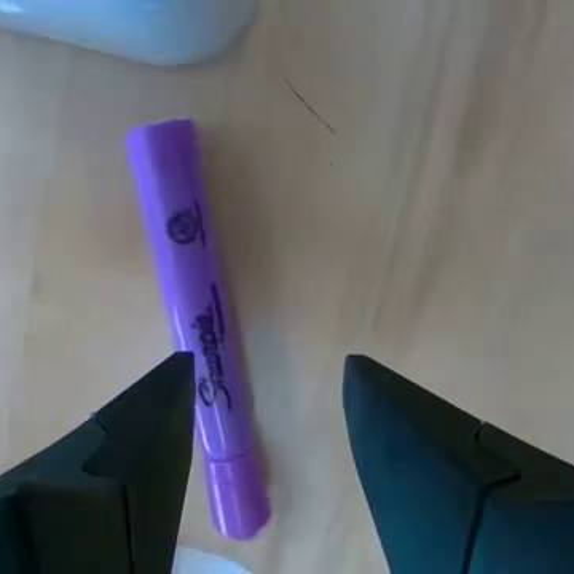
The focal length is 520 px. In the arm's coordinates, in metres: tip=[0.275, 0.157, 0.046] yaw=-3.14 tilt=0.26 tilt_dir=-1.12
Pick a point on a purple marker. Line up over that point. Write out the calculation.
Purple marker: at (161, 142)
Spot straight below the gripper: (282, 342)
Offset right in the picture ≈ -0.029 m
Offset up in the picture ≈ 0.053 m
Picture right, in the arm's axes = (cos(yaw), sin(yaw)) = (cos(-3.14), sin(-3.14)) = (-1.000, -0.002)
Picture up, in the arm's axes = (-sin(yaw), cos(yaw)) = (0.002, -1.000)
Move = offset right * picture right + offset up * picture up = -0.029 * (-1.000, -0.002) + 0.053 * (0.002, -1.000) = (0.029, -0.053) m
Target = tip + move = (0.275, 0.157) + (0.029, -0.053) = (0.304, 0.104) m
Length of the move = sqrt(0.029^2 + (-0.053)^2) = 0.060 m
Lined up before moving (within 0.02 m)? 0.060 >= 0.02, so no
